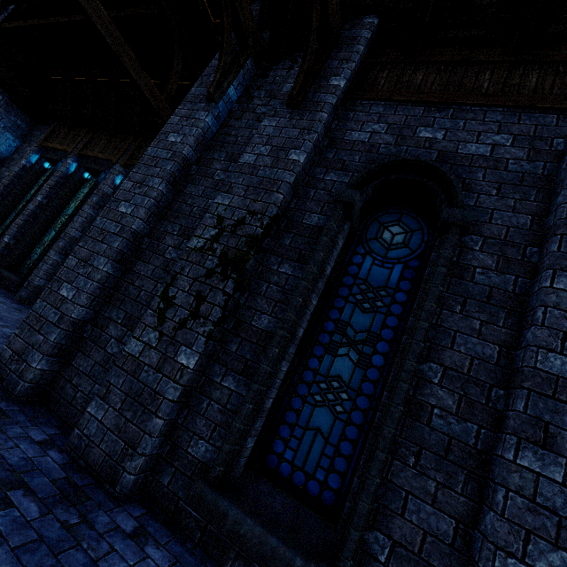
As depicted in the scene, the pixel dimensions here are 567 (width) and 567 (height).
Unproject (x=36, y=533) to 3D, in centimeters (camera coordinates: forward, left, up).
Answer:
(205, 178, -181)

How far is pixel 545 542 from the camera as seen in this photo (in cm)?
190

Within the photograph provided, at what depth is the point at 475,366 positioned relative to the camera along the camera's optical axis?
2641mm

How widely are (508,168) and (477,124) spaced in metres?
0.80

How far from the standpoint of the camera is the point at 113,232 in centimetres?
430

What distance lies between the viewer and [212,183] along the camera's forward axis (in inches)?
180

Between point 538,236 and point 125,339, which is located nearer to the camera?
point 538,236

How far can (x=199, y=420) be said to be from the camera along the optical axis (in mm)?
3127

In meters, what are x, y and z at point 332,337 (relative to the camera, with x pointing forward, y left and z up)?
(3.54, -0.61, -0.68)

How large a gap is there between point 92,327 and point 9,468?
6.16 ft

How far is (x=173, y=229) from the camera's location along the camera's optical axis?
4.40 metres

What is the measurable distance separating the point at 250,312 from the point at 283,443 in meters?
1.54

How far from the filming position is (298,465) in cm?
310

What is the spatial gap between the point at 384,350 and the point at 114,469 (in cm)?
313

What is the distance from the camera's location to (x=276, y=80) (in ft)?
17.0

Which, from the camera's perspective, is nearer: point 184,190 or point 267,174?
point 267,174

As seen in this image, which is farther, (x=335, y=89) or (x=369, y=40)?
(x=369, y=40)

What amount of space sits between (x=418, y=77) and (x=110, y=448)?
20.6 feet

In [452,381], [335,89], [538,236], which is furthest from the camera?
[335,89]

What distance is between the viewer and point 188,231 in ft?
14.1

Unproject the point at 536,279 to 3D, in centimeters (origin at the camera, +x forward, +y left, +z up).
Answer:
(271, -242, 4)

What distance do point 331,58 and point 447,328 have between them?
4491mm

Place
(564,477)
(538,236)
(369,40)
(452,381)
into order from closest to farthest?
1. (564,477)
2. (452,381)
3. (538,236)
4. (369,40)
